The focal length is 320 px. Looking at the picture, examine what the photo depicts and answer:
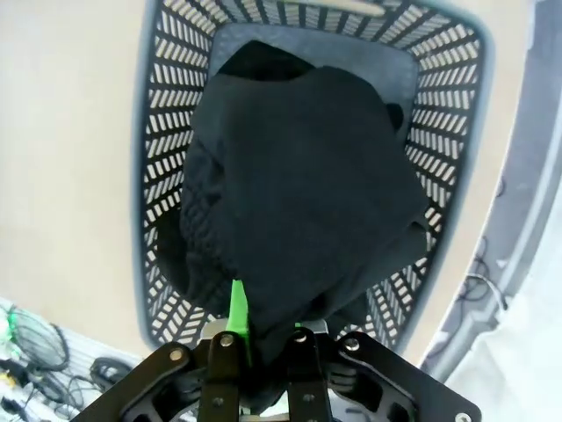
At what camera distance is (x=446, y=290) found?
0.350m

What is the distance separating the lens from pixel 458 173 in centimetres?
18.4

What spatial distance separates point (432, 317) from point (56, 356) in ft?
3.001

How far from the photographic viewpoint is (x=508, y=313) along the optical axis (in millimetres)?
1216

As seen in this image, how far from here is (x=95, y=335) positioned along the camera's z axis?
0.429m

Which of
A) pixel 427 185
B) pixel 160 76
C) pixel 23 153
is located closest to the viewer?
pixel 160 76

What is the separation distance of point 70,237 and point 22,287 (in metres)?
0.200

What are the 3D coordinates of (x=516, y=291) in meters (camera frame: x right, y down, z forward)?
(1.133, 0.345, 1.212)

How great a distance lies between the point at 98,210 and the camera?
0.346 meters

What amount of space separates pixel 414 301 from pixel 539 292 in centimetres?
137.8

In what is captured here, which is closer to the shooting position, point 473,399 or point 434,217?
point 434,217

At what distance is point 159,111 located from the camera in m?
0.204

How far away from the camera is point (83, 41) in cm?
27.2

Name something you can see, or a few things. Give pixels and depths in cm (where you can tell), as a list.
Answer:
- basket [168,176]: 24.4 cm
- black cloth [307,194]

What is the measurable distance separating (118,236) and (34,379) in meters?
0.841

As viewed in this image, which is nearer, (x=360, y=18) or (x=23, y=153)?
(x=360, y=18)

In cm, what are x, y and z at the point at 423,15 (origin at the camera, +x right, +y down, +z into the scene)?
(9.2, -13.1, 16.1)

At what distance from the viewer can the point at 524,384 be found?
946mm
